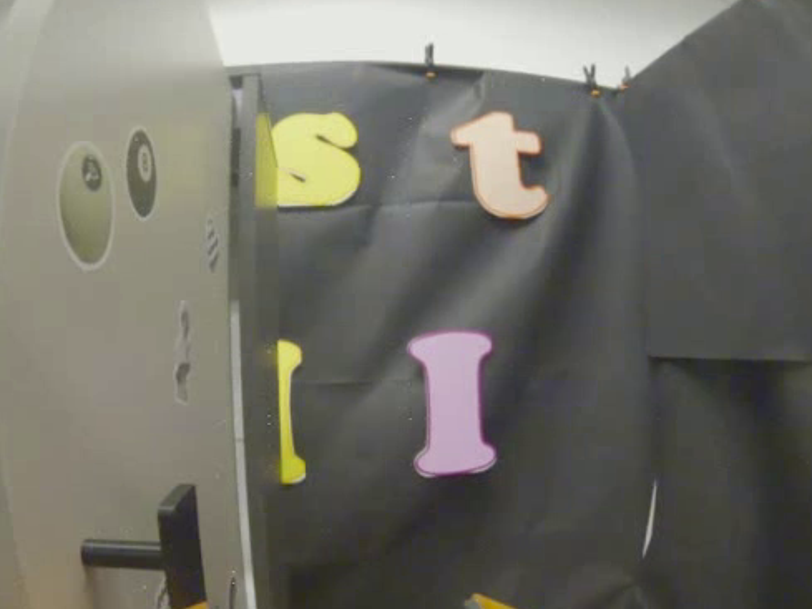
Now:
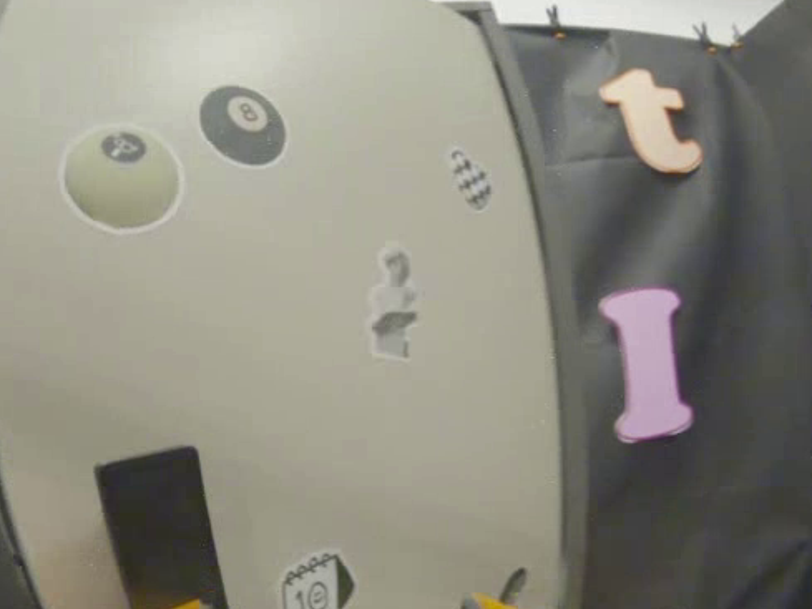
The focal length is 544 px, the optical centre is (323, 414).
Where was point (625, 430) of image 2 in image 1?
[423, 466]
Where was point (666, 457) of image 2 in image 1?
[473, 493]
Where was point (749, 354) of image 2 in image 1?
[566, 398]
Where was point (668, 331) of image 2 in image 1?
[476, 374]
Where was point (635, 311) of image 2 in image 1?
[443, 353]
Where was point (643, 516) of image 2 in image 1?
[439, 543]
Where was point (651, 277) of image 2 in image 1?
[469, 321]
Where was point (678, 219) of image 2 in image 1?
[509, 265]
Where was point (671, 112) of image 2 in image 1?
[524, 156]
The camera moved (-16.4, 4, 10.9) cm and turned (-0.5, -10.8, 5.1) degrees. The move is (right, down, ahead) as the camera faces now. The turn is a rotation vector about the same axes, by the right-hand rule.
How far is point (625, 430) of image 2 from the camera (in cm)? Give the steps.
In image 1: (423, 466)
Lens distortion: too large to triangulate
Depth by eye ≈ 94.2 cm
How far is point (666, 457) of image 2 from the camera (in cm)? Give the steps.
In image 1: (473, 493)
Lens distortion: too large to triangulate
Depth by eye ≈ 92.7 cm
